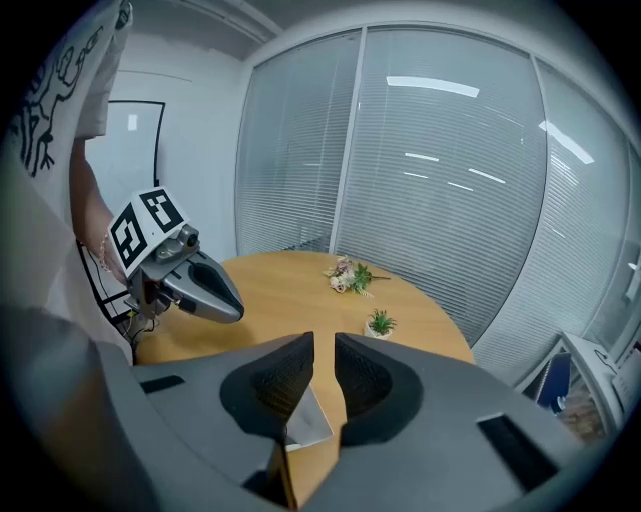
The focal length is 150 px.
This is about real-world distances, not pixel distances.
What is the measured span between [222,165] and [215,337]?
5.763 feet

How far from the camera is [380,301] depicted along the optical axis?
532mm

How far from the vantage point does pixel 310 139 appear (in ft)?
2.829

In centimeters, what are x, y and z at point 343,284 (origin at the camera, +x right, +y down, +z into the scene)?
(8.0, 10.2, 55.1)

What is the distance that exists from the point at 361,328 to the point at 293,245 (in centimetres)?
88.6

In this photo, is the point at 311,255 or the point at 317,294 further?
the point at 311,255

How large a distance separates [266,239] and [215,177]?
0.956m

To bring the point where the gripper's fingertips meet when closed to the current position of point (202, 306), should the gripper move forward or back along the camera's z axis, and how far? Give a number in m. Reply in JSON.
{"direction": "forward", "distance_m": 0.043}

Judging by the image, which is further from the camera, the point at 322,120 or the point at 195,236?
the point at 322,120

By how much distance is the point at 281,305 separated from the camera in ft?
1.456

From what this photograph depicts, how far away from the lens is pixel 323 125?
794 mm

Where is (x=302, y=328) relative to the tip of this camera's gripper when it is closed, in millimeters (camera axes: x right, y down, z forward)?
(-41, 135, 268)

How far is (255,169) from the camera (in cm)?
117.0

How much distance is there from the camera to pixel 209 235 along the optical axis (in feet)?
4.311

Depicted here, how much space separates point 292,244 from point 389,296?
2.689 feet

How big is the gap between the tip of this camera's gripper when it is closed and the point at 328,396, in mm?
237

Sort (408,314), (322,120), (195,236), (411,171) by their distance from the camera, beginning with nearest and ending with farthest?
(195,236), (408,314), (411,171), (322,120)

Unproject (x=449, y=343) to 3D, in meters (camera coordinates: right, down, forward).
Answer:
(0.399, 0.271, 0.351)

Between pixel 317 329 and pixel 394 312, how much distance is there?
0.921 ft

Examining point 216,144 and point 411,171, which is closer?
point 411,171

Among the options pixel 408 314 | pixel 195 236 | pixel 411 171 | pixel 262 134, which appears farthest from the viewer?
pixel 262 134

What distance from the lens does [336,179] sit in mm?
864

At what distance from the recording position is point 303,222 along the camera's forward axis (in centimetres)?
106.6

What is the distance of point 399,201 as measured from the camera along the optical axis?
0.723 m

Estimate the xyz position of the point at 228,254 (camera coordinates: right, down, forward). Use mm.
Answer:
(-1030, -29, 1538)

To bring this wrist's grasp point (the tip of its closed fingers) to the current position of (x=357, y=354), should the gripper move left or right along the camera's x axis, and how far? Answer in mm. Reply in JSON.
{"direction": "right", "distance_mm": 28}

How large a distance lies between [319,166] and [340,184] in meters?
0.198
